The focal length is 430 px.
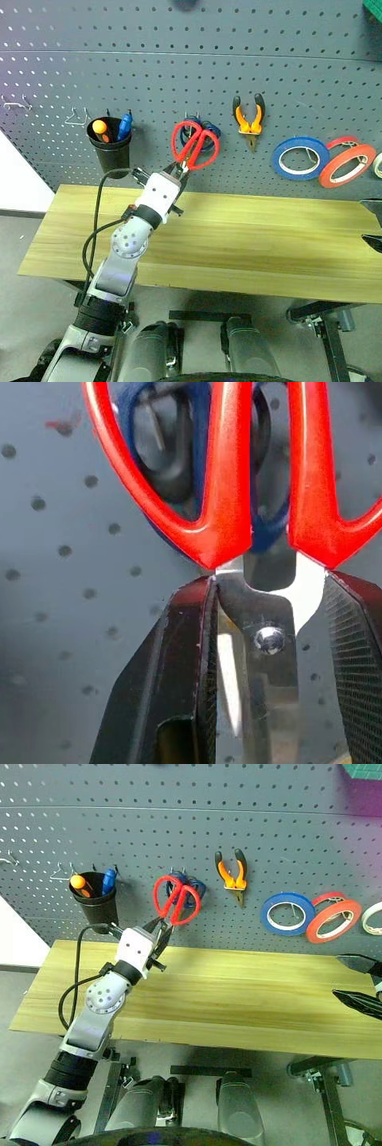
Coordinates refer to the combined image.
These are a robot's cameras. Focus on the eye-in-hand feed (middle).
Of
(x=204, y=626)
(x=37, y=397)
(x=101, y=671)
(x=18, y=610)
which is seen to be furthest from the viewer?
(x=101, y=671)

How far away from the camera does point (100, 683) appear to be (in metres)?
0.222

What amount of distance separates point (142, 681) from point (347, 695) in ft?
0.143

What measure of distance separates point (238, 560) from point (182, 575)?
0.376ft

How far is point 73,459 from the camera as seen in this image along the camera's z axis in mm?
181

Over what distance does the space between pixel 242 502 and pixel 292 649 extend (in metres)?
0.038

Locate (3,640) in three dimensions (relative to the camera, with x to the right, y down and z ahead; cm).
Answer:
(-8.5, 3.0, 20.0)

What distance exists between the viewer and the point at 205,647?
0.074 m

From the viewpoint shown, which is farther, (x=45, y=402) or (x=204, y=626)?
(x=45, y=402)

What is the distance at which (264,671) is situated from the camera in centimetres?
10.5

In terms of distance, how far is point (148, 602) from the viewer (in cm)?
21.5

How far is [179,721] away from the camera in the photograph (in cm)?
6.3

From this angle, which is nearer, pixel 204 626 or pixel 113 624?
pixel 204 626

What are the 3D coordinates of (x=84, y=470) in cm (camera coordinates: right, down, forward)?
(-4.6, -4.4, 18.4)

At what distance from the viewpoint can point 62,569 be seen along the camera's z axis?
196mm

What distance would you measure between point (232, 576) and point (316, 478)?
0.031 metres

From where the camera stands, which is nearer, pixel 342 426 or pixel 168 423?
pixel 168 423

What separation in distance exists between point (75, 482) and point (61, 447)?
1.6 cm

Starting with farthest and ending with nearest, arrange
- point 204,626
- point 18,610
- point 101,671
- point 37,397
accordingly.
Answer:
point 101,671 > point 18,610 > point 37,397 > point 204,626

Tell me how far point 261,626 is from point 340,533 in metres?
0.030

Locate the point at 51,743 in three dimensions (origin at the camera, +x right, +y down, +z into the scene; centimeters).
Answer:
(-7.2, 8.8, 22.6)

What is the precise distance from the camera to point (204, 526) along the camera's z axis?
0.099 m

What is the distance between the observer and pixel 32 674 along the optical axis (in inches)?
8.26
